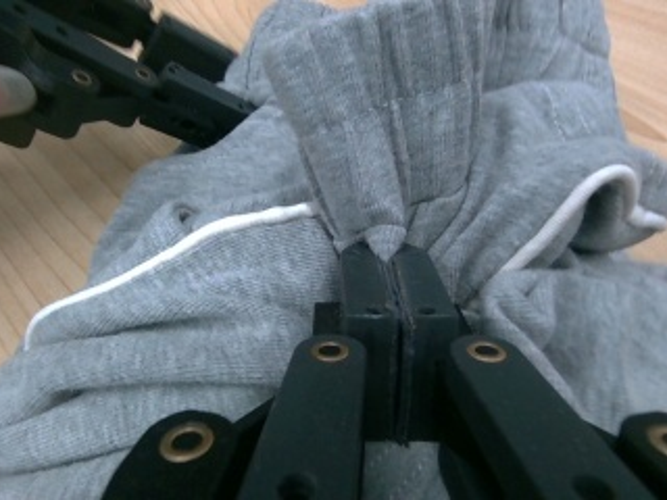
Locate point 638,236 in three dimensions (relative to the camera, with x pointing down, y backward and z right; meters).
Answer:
(-0.004, -0.120, 0.082)

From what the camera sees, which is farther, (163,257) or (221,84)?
(221,84)

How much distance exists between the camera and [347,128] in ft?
0.347

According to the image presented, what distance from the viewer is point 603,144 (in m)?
0.106

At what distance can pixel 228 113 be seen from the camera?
163 mm

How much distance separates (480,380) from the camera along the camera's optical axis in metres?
0.063

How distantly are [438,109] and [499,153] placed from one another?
22 mm

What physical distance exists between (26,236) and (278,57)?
140 mm

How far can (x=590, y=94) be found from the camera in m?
0.126

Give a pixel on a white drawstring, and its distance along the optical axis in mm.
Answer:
[215, 228], 122 mm

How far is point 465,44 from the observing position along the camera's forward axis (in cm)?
10.1

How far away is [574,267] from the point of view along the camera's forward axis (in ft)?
0.373

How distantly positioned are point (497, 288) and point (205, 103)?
0.113m

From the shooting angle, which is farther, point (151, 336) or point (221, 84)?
point (221, 84)

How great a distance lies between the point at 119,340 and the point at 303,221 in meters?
0.053

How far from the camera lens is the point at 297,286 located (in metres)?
0.114

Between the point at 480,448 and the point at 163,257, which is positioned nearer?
the point at 480,448

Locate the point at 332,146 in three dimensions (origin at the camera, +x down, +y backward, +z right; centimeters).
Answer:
(-2.4, -10.7, 0.0)
